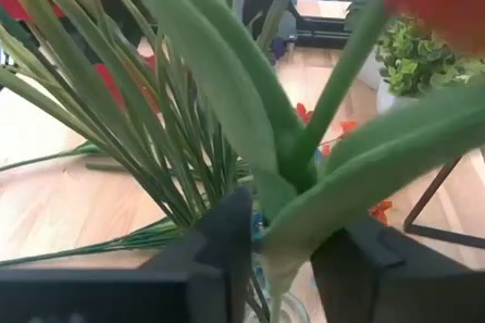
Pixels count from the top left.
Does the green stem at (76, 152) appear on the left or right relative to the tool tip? left
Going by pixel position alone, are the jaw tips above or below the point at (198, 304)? above
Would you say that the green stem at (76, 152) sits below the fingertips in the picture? no
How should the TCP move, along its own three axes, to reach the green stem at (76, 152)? left by 7.9 inches / down by 3.8 inches / forward by 10.7 inches
